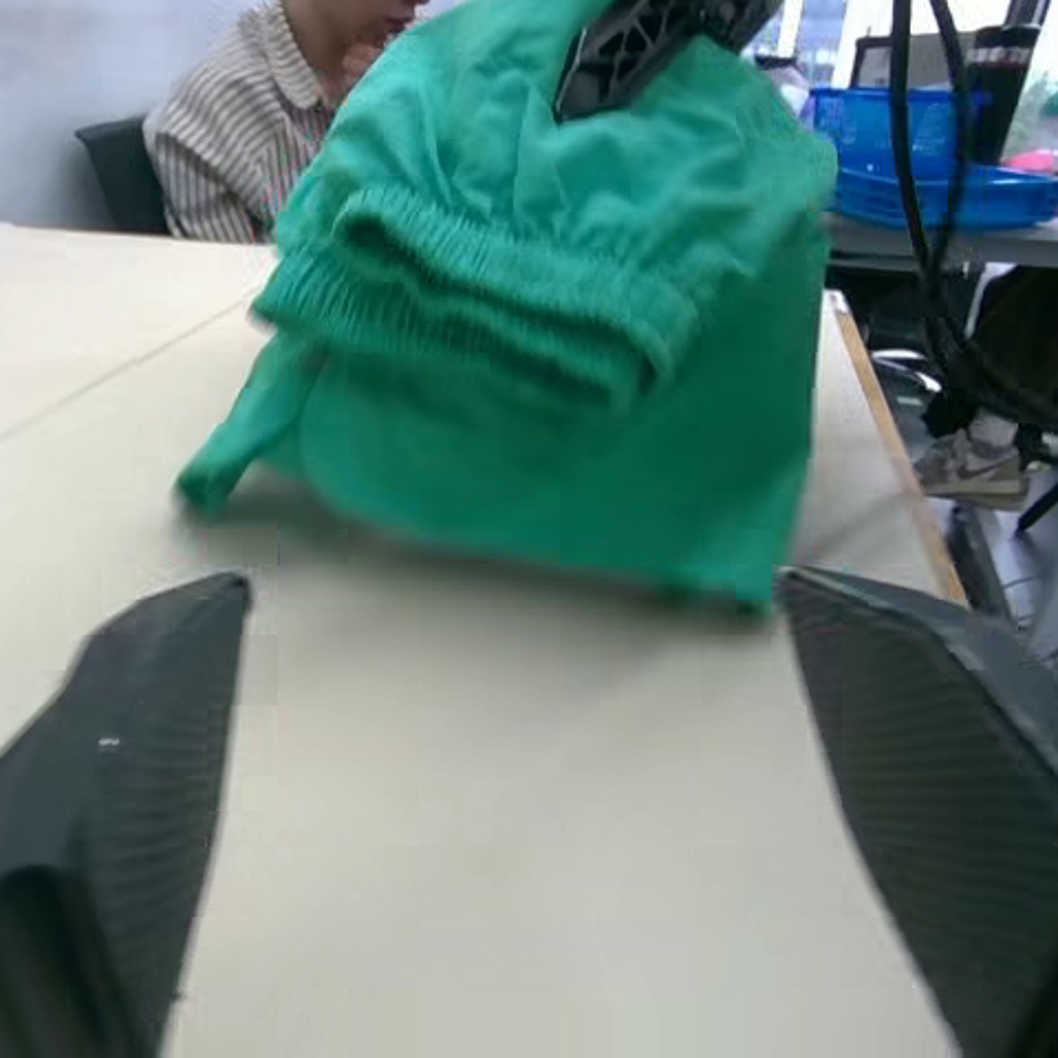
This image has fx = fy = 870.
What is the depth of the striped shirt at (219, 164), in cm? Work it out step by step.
Physical size ≈ 23.2 cm
Edge pixels: (168, 218), (310, 70)
Apparent size = √((310 - 168)² + (218 - 70)²) = 205 px
Distance = focal length · physical size / apparent size = 870 · 23.2 / 205 = 98.5 cm
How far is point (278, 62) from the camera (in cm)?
98.0
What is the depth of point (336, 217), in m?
0.25
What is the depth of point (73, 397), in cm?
44.9
